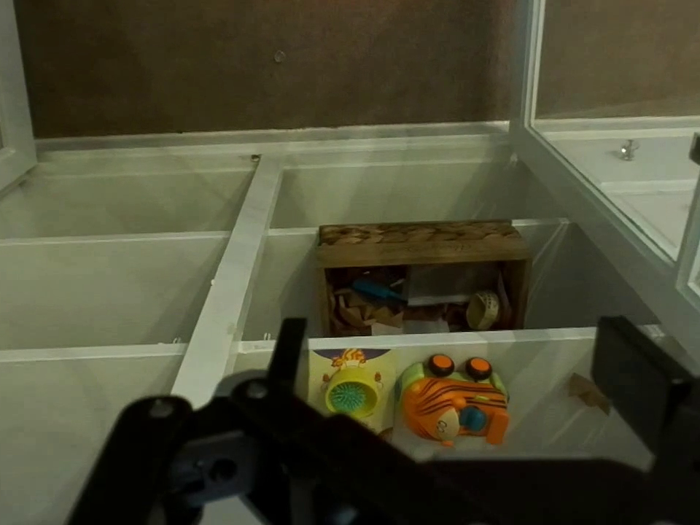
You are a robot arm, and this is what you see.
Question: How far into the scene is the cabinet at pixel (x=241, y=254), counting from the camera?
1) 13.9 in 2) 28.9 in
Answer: 2

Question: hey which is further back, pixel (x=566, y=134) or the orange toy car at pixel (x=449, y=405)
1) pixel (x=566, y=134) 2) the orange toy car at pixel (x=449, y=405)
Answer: 1

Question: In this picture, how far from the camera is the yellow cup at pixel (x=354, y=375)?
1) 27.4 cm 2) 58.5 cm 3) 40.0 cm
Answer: 2

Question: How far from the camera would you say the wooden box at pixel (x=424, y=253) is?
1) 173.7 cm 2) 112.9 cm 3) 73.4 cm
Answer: 3

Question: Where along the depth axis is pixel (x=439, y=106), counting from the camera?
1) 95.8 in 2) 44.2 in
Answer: 2

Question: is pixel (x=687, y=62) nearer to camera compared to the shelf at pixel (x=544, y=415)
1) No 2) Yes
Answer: 1

